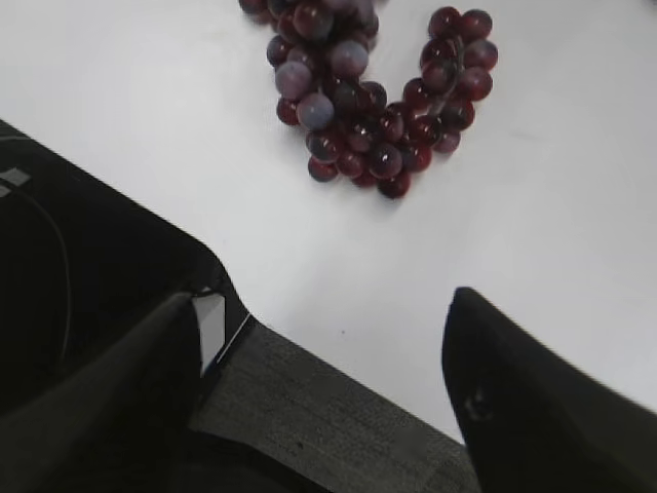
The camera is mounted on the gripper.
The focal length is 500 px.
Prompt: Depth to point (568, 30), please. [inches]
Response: 10.9

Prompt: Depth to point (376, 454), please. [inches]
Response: 52.9

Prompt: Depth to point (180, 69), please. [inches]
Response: 11.1

